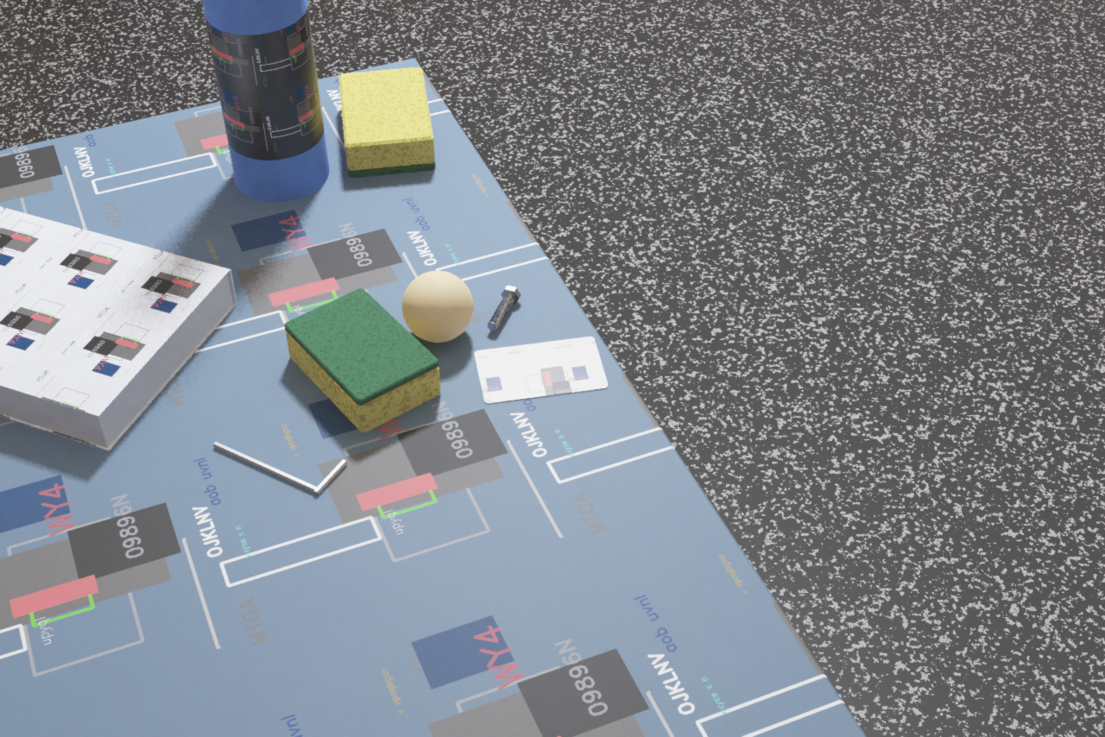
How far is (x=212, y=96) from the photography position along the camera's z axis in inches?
98.47

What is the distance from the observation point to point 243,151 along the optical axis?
1192 millimetres

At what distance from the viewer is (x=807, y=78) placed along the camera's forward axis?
2521 millimetres

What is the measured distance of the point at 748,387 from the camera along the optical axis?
1.985 m

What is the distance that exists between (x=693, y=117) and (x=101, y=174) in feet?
4.440

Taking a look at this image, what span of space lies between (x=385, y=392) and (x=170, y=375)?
0.164 meters

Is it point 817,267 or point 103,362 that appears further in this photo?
point 817,267

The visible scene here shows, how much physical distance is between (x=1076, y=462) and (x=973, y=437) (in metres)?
0.124

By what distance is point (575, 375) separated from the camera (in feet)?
3.494

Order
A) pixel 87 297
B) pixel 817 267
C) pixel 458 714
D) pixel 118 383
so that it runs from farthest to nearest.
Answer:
pixel 817 267 → pixel 87 297 → pixel 118 383 → pixel 458 714

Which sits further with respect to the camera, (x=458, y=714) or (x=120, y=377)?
(x=120, y=377)

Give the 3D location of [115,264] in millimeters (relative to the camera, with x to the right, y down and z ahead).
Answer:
(-315, -75, 1109)

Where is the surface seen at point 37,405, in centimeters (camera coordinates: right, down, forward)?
(-34.0, 2.4, 101.8)

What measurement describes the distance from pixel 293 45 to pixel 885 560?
972 mm

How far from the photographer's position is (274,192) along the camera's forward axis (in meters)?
1.211

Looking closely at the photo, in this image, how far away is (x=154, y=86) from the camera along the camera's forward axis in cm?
252.4

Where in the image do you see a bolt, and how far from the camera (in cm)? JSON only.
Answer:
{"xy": [503, 306], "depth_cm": 110.6}

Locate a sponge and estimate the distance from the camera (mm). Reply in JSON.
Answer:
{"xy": [363, 359], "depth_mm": 1033}

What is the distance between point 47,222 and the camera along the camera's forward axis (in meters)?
1.147
